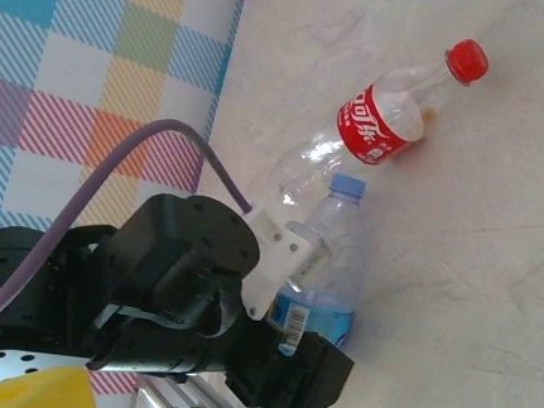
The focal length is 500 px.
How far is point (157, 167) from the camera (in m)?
0.807
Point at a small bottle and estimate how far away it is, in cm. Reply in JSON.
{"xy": [389, 115], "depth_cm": 39.3}
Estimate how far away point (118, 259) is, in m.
0.269
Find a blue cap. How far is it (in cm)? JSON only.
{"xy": [345, 185], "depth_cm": 45.6}
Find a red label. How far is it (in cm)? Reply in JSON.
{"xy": [367, 137], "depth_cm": 40.3}
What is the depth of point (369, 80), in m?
0.512
